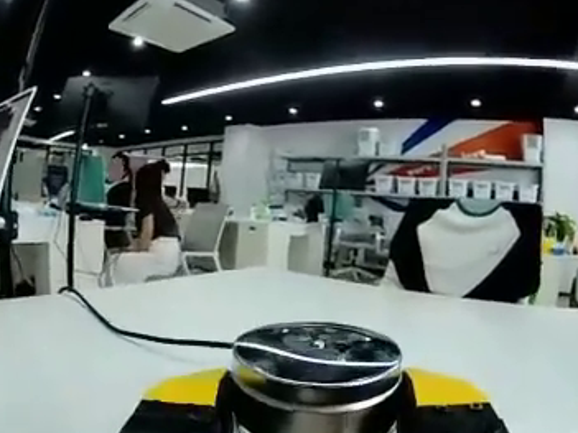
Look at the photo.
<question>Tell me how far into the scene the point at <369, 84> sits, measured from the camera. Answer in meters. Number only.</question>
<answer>4.78</answer>
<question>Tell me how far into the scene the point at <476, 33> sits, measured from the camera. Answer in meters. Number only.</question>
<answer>2.92</answer>
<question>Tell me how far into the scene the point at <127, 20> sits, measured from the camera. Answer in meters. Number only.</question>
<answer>2.57</answer>
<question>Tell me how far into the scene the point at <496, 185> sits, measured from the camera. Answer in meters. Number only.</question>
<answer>3.99</answer>
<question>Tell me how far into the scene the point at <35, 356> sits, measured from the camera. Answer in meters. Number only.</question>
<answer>0.29</answer>
